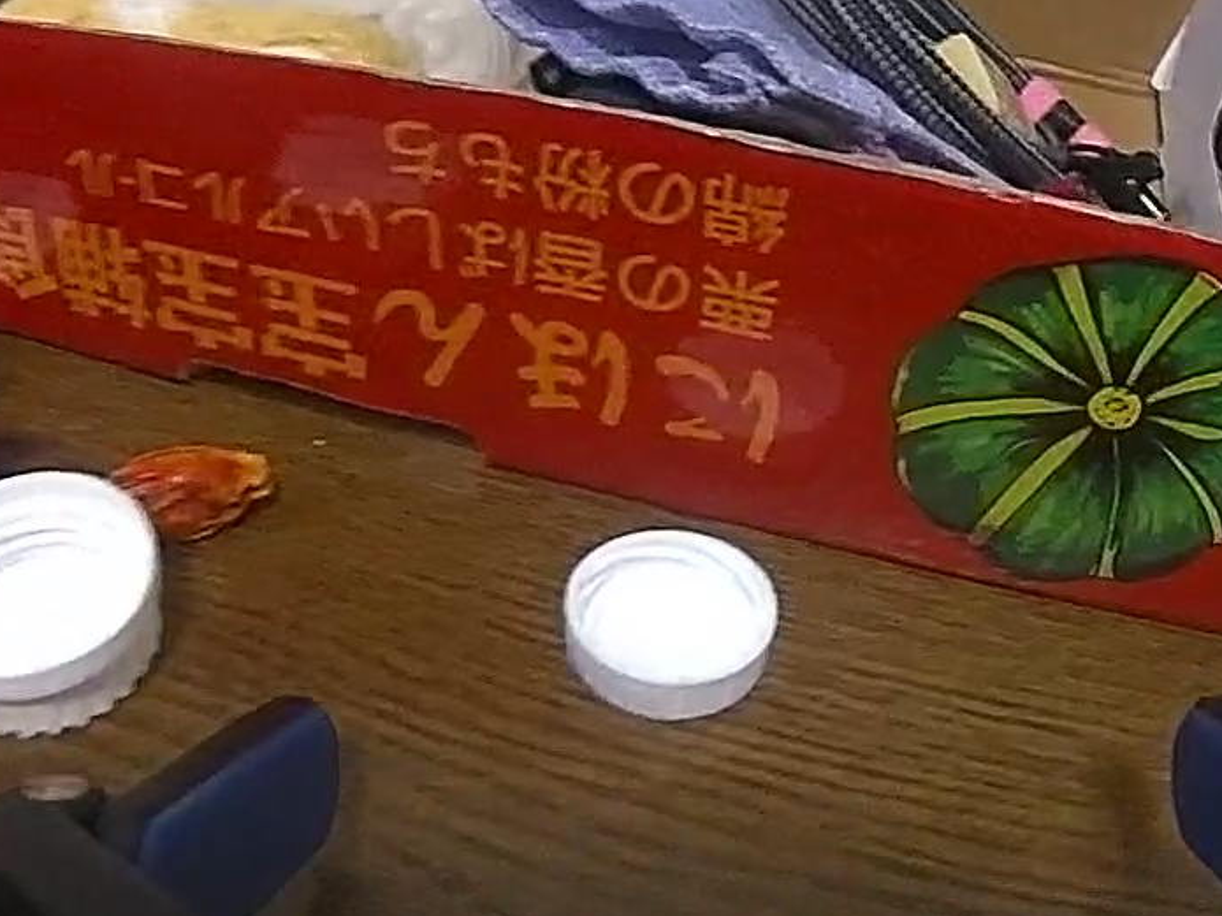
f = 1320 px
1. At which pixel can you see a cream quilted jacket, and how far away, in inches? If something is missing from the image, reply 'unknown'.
unknown
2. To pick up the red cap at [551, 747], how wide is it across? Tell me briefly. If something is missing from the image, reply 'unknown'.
unknown
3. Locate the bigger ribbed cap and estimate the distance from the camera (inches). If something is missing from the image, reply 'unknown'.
[30, 598], 6.5 inches
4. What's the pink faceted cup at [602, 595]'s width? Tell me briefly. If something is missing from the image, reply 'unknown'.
unknown
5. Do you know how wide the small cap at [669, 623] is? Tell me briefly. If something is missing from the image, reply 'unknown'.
1.2 inches or so.
